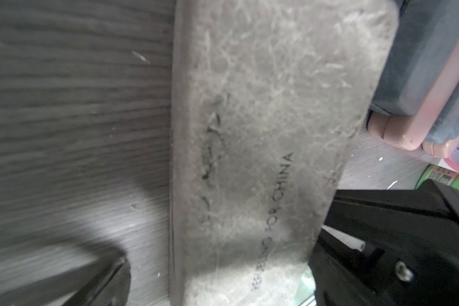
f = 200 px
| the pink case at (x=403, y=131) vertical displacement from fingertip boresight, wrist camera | up 3.2 cm |
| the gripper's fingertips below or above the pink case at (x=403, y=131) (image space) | below |
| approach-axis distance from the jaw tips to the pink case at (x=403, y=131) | 8.8 cm |
